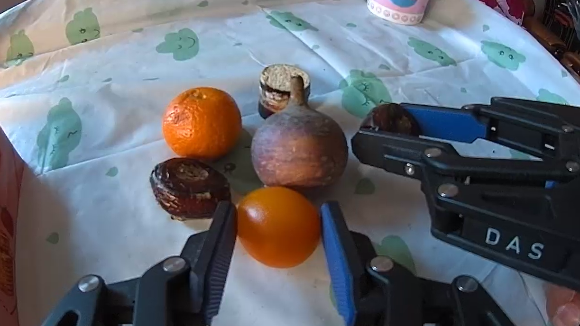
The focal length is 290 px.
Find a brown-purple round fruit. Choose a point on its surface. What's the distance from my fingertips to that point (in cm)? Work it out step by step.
Where the fingertips would meet: at (277, 212), depth ≈ 13.1 cm
Brown-purple round fruit: at (298, 151), depth ≈ 12.9 cm
Ahead = object depth − fingertip depth = 12.9 − 13.1 = -0.2 cm
Right of the fingertips ≈ 0.9 cm
Down from the fingertips ≈ -2.8 cm
Total distance = √(ahead² + right² + down²) = √((-0.2)² + 0.9² + (-2.8)²) = 2.9 cm
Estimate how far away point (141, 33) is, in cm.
27.9
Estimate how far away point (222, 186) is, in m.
0.133
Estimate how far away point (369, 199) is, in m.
0.155
